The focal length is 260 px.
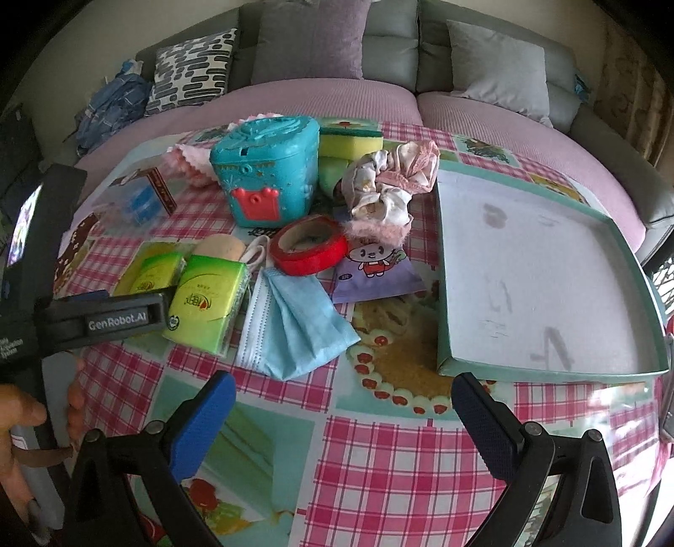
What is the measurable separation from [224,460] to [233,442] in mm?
13

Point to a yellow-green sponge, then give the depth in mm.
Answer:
[349, 141], 209 mm

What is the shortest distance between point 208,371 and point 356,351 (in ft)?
0.327

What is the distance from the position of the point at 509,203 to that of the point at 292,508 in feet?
1.131

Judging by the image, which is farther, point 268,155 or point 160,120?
point 160,120

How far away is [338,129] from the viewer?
227 mm

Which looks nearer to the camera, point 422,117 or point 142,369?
point 142,369

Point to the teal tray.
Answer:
[547,370]

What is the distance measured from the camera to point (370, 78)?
0.686 m

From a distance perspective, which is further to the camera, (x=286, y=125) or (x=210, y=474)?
(x=286, y=125)

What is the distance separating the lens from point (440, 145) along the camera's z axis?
328 mm

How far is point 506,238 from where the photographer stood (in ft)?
0.691

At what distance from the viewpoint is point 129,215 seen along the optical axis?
0.741ft

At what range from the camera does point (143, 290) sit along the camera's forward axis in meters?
0.161

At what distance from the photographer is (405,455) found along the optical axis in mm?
123

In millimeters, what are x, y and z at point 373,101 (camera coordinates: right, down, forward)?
(73, -453, 471)

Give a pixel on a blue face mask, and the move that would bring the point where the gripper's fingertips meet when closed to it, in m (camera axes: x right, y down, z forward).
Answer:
(290, 328), offset (-0.031, -0.018, 0.022)

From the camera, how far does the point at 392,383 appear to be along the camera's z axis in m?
0.148

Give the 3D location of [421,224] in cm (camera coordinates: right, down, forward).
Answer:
(7.3, -6.7, 22.4)

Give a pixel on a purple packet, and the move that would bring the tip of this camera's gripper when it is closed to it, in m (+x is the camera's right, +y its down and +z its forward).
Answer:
(370,274), offset (0.019, -0.052, 0.046)

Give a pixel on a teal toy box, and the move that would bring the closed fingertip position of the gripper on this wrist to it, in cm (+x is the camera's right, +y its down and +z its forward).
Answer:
[265, 173], offset (-5.6, -12.6, 3.6)

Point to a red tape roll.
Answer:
(309,248)

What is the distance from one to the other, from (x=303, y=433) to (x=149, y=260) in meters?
0.190
